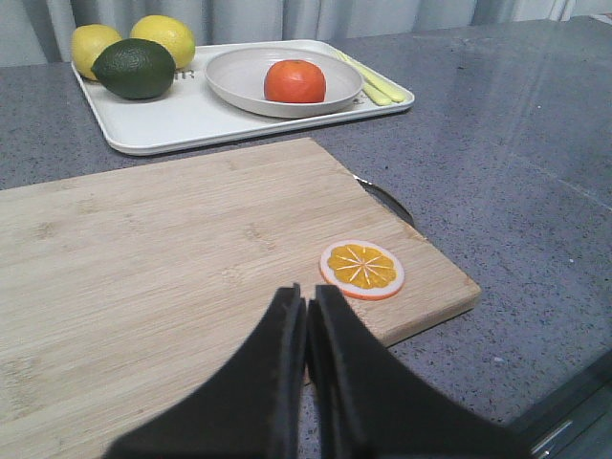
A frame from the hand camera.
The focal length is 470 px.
Input: Give me the range from the camera to point [508, 103]. Report lengths in centimetres. Round it. Use a full sentence.
Output: The camera sees point [508, 103] at a depth of 65cm.
Input: In this picture, how far from the camera is point [89, 339], in centimetres? Round it. Use a full sentence.
Output: Point [89, 339] lies at roughly 26cm from the camera.
Input: Of point [20, 175] and point [567, 71], which sits deeper in the scene? Use a full sentence.
Output: Checking point [20, 175] against point [567, 71], the farther from the camera turns out to be point [567, 71].
Input: What is the depth value of point [518, 200], in centimetres? Round it. Use a full sentence.
Output: Along the camera's viewing axis, point [518, 200] is 45cm out.
